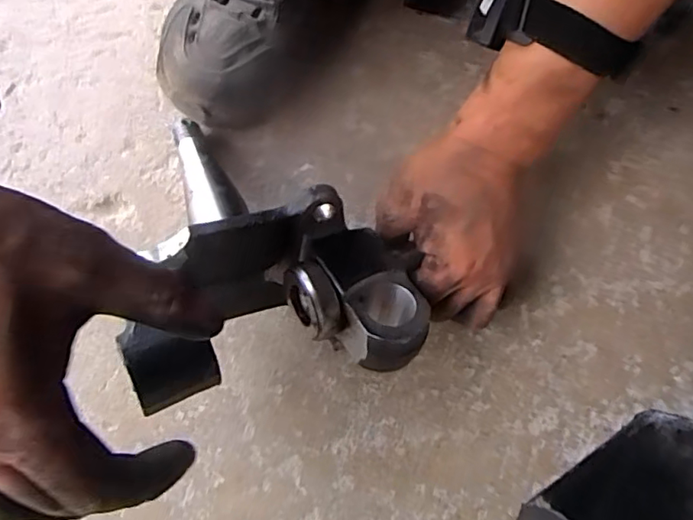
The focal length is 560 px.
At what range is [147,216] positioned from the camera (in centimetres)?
42.4

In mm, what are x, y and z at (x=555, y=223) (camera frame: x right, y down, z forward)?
(155, -27, 414)

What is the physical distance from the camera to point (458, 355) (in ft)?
1.297

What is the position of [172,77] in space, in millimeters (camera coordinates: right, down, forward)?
(-126, -132, 404)

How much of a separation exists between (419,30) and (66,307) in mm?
375

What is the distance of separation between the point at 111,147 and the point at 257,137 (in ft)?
0.375

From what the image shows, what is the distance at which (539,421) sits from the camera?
38.3 centimetres

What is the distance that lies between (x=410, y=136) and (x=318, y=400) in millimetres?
214

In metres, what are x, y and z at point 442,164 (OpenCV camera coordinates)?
(0.057, -0.057, 0.331)

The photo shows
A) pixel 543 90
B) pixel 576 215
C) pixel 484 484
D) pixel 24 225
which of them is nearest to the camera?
pixel 24 225

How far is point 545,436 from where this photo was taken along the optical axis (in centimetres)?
38.0

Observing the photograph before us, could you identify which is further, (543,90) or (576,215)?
(576,215)

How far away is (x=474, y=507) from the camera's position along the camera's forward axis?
370mm

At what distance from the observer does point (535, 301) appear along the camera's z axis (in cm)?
40.4

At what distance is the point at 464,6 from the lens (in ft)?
1.517

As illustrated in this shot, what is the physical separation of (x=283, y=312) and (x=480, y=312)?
0.141m

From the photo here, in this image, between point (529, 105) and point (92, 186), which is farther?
point (92, 186)

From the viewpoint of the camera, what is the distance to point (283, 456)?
38.1cm

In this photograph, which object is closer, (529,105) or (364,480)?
(529,105)

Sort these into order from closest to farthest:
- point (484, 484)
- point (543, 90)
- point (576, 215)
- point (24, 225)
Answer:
point (24, 225), point (543, 90), point (484, 484), point (576, 215)

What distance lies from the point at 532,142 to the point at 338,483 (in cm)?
25.2

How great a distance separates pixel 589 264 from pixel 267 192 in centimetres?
24.4

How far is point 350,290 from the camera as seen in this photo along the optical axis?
318 mm
